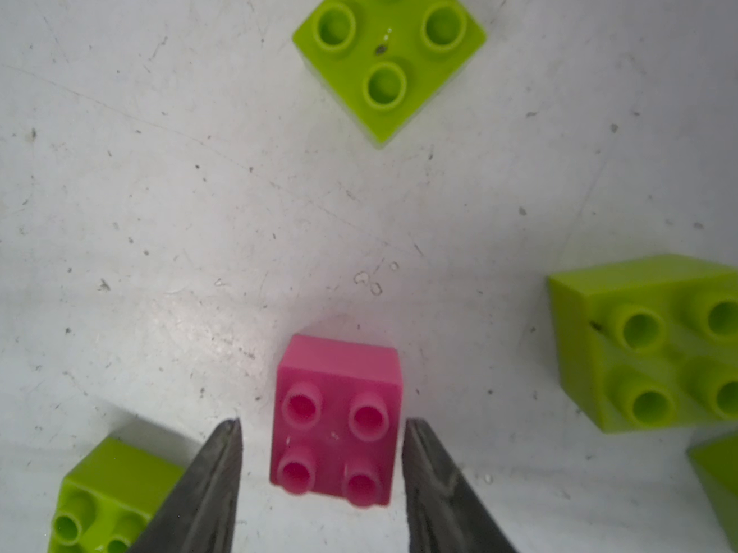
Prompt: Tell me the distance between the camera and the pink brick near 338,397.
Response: About 89 mm

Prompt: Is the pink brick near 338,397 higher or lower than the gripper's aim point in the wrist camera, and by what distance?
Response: 14 mm up

